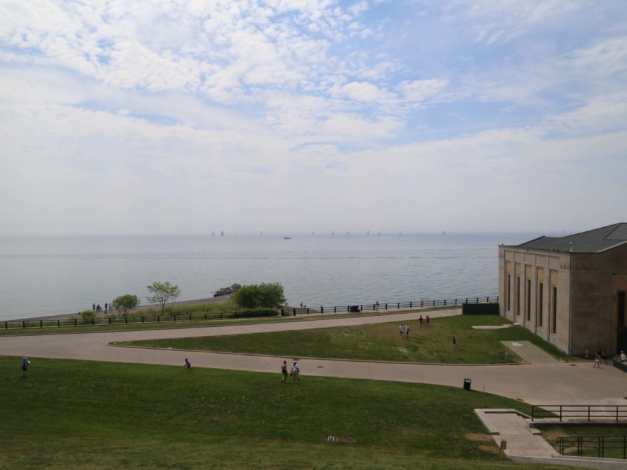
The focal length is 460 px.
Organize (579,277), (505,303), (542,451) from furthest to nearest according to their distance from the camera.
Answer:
1. (505,303)
2. (579,277)
3. (542,451)

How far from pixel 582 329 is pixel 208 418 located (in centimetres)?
2987

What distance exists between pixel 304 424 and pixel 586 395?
17.2 meters

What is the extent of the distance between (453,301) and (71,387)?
58.4 metres

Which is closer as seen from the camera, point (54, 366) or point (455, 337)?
point (54, 366)

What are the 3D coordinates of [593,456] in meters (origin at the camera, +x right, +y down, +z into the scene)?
(11.42, 9.05, 18.87)

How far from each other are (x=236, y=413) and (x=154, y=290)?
52698 millimetres

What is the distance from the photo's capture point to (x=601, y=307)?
36.3m

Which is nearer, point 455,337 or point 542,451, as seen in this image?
point 542,451

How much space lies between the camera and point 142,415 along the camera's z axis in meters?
21.7

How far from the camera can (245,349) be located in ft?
112

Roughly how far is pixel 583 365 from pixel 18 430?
35.3 m

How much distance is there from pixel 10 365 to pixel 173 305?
52946 millimetres

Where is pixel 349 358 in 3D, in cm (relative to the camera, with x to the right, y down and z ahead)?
(257, 894, 3304)

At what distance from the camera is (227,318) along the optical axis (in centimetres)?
5166

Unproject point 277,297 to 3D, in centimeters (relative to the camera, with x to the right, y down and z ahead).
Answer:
(-517, 888, 6467)

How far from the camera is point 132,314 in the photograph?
57045 mm

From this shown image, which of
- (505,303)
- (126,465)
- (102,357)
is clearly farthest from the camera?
(505,303)

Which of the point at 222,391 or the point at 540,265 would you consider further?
the point at 540,265

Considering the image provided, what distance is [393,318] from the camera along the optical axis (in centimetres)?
4873

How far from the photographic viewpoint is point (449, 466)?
16.0 metres

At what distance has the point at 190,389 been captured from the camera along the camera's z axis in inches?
961

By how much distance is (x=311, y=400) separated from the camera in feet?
77.4
